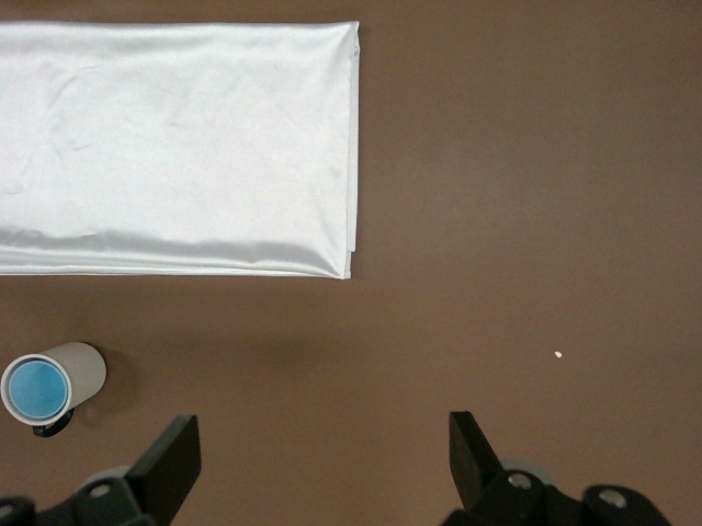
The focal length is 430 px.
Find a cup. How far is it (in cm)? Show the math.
Pixel: (45, 384)
Opposite edges: (24, 355), (78, 404)
Size in the image = √((78 − 24)² + (404 − 355)²) = 73 px
Physical size ≈ 9.2 cm
Depth = focal length × physical size / size in the image = 430 × 9.2 / 73 = 54.2 cm
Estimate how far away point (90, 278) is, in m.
0.620
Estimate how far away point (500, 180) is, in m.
0.588
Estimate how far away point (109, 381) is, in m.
0.629
